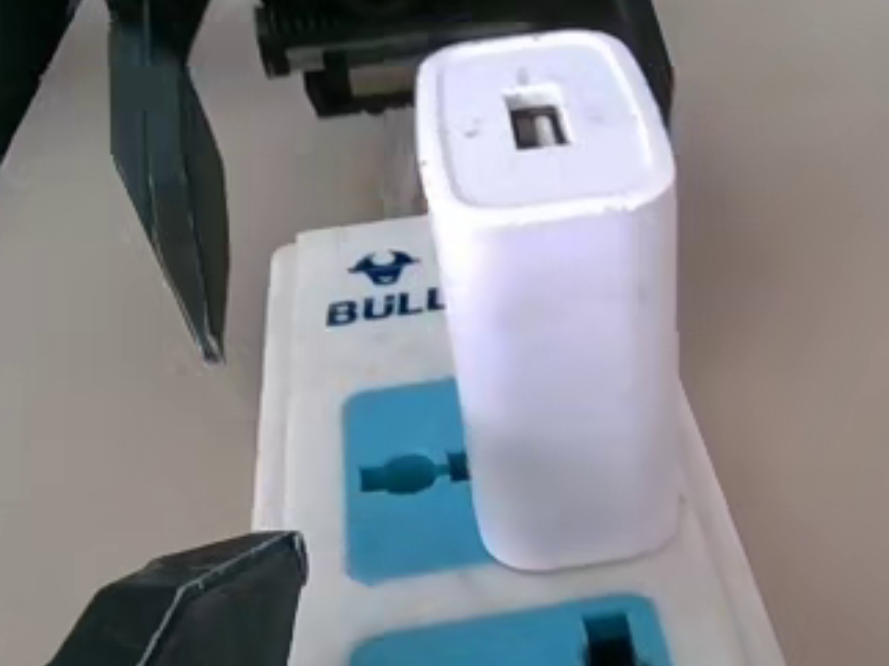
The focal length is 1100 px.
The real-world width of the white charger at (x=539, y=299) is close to 2.3 cm.
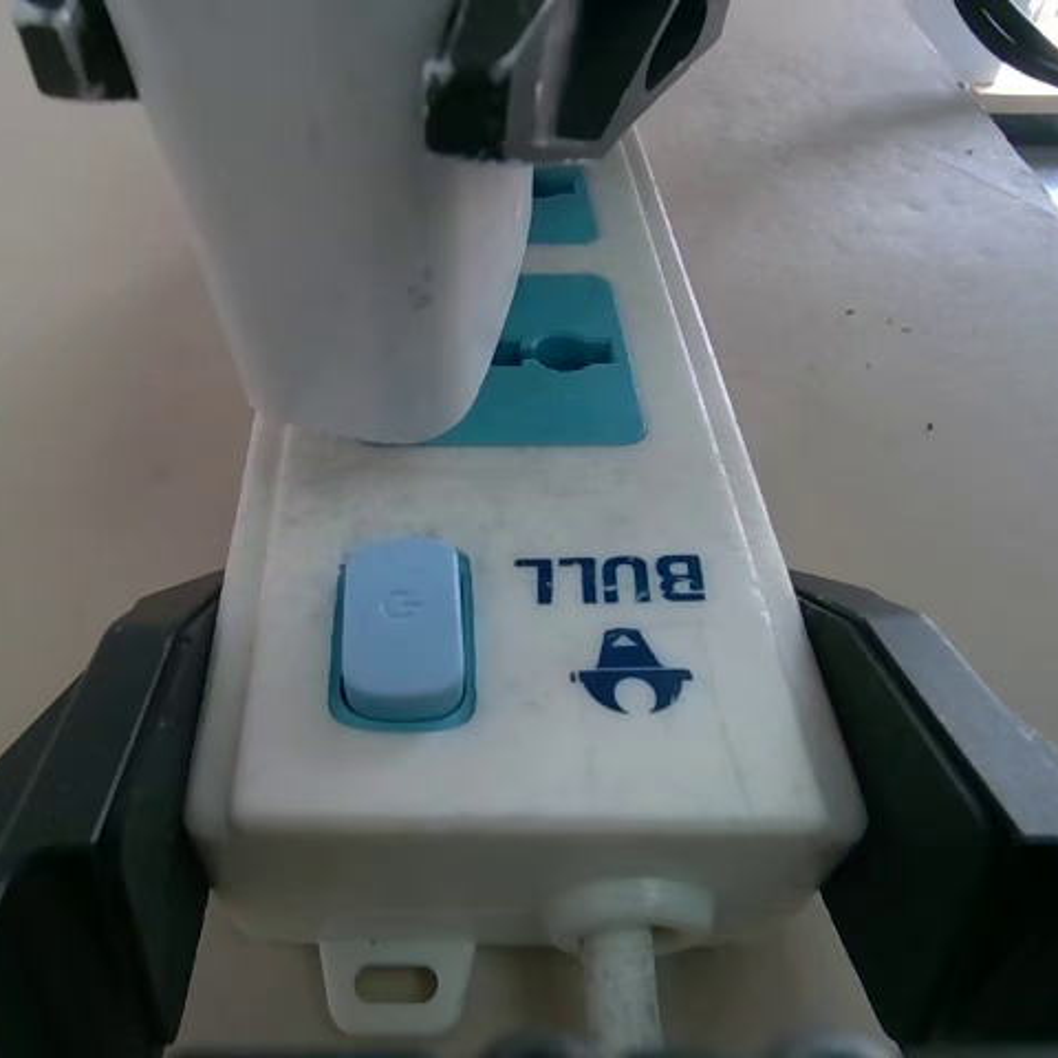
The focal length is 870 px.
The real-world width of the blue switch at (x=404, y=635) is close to 1.2 cm.
